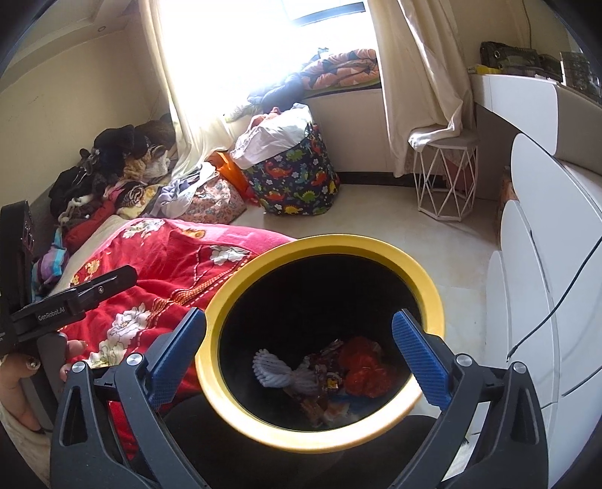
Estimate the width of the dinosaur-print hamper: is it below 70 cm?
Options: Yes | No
Yes
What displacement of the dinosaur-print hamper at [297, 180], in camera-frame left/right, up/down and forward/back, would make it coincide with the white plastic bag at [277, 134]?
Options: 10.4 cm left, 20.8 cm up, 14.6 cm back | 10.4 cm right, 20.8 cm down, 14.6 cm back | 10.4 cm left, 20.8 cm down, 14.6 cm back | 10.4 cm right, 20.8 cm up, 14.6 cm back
10.4 cm left, 20.8 cm up, 14.6 cm back
